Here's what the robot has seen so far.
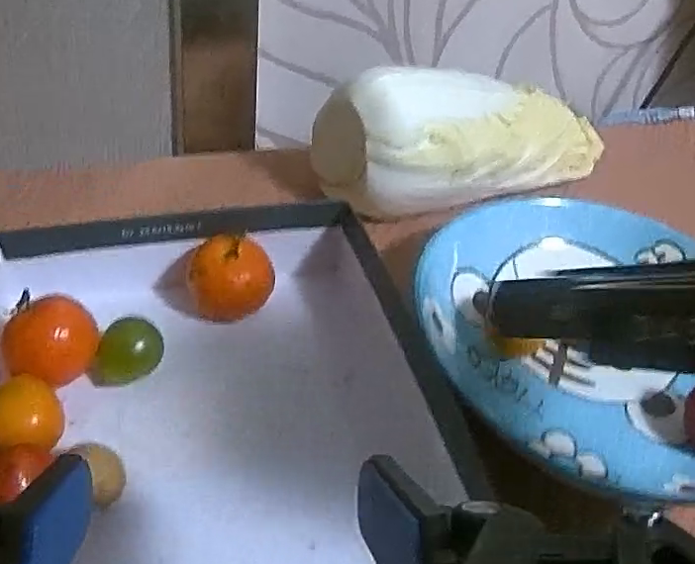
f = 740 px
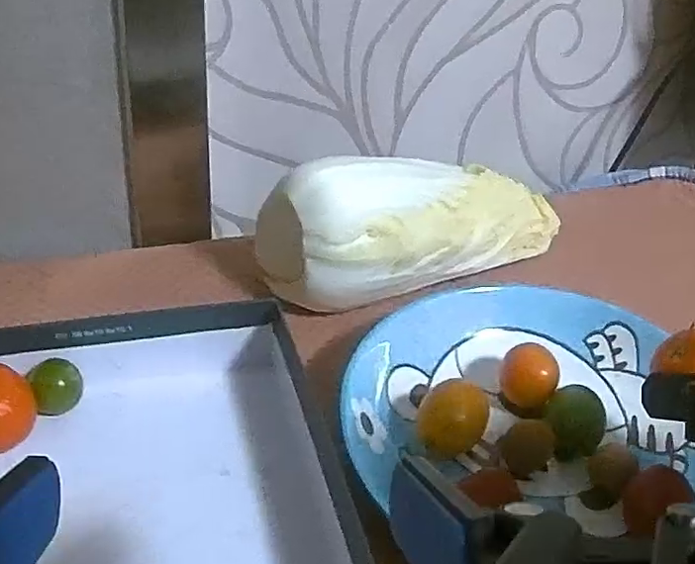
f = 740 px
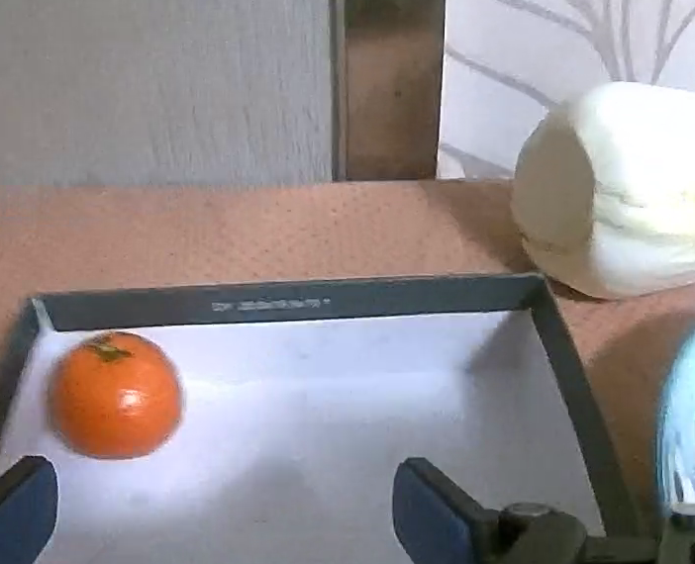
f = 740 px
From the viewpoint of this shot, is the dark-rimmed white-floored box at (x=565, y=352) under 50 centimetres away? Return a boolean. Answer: true
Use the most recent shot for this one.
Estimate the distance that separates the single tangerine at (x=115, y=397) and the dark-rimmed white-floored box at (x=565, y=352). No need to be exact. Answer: 14 centimetres
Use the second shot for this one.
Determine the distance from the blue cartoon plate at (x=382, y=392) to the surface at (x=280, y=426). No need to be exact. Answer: 5 centimetres
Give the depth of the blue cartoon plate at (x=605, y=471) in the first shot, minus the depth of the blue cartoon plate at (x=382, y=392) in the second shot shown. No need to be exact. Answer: -6 centimetres
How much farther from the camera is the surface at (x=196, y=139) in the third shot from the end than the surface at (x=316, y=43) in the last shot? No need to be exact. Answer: 14 centimetres
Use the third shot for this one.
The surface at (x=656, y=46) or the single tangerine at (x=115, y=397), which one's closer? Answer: the single tangerine at (x=115, y=397)
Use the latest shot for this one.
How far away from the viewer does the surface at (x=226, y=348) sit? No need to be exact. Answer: 24 centimetres
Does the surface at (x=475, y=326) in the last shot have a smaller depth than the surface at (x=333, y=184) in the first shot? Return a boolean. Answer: true
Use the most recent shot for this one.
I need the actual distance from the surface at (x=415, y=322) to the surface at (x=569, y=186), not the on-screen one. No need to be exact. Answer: 8 centimetres
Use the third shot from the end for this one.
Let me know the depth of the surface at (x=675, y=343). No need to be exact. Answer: 16 centimetres
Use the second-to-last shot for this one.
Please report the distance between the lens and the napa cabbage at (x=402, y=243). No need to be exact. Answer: 39 centimetres
